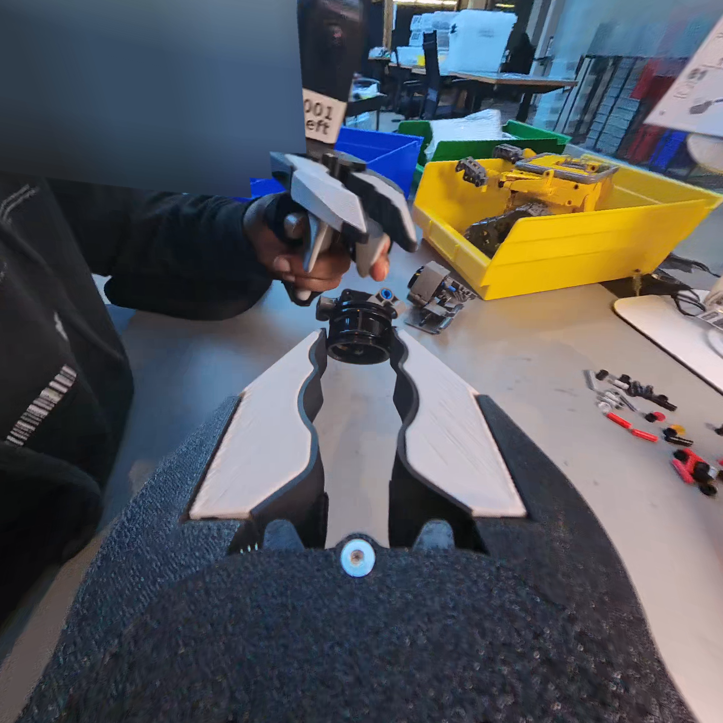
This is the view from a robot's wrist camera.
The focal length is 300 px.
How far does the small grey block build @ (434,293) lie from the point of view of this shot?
34.3 cm.
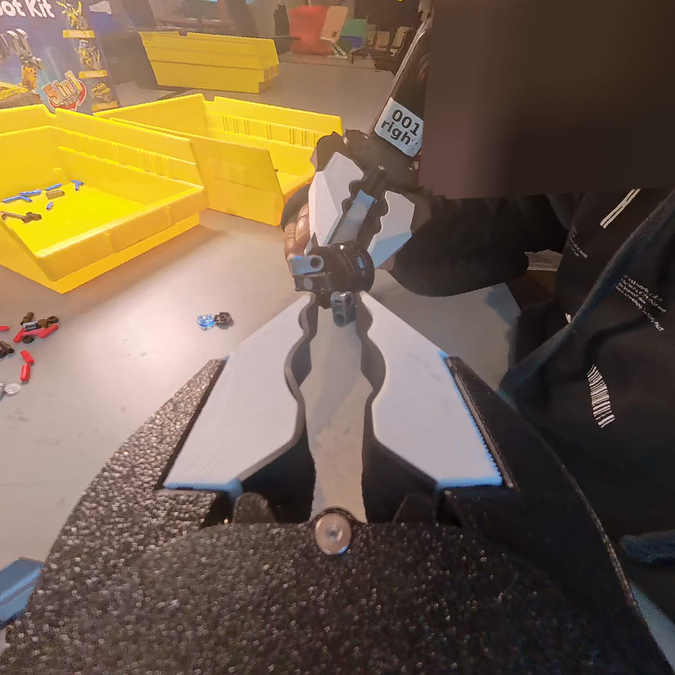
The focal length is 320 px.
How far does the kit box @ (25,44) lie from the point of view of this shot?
43.6 cm.
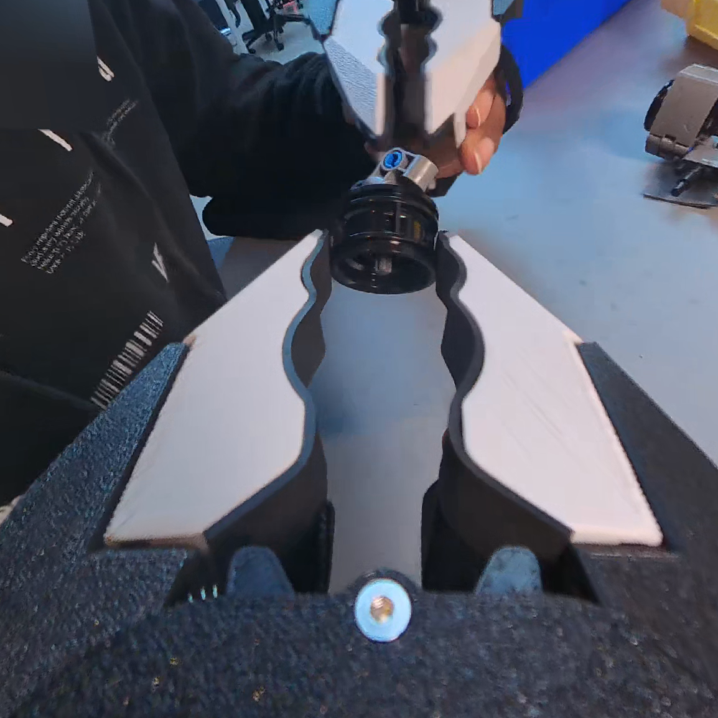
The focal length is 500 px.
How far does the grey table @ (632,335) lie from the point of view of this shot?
21.2 cm.
